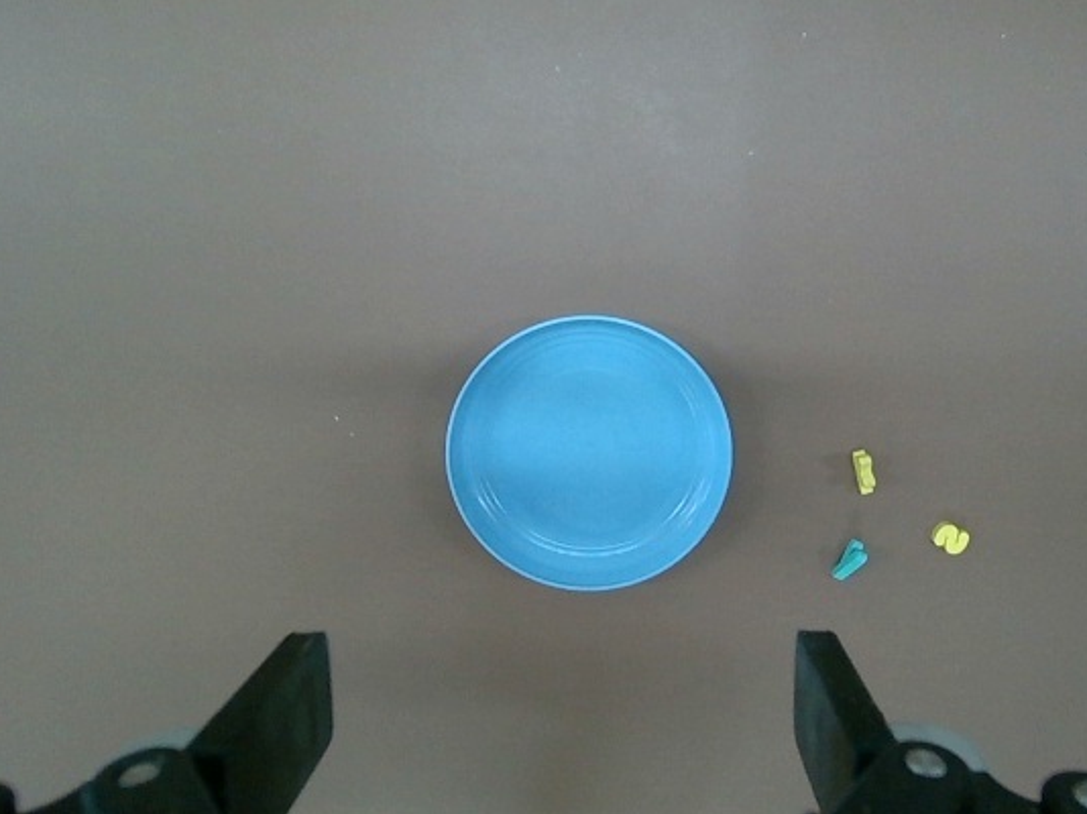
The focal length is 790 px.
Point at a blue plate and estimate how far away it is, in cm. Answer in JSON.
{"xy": [589, 438], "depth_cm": 56.7}
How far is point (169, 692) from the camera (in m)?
0.600
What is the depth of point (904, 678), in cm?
60.4
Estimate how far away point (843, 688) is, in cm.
12.5
